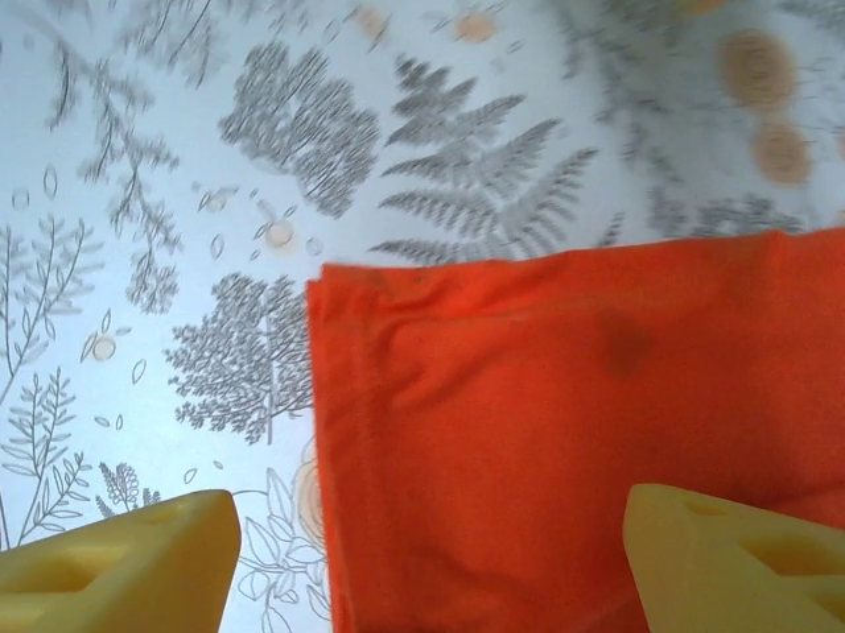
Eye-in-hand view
### How far does the arm still need to advance before the fingertips are even with the orange cloth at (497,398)?
The orange cloth: 8.2 centimeters.

### Which way should I jog the tool to line it up with the orange cloth, left or right?
Hmm, right.

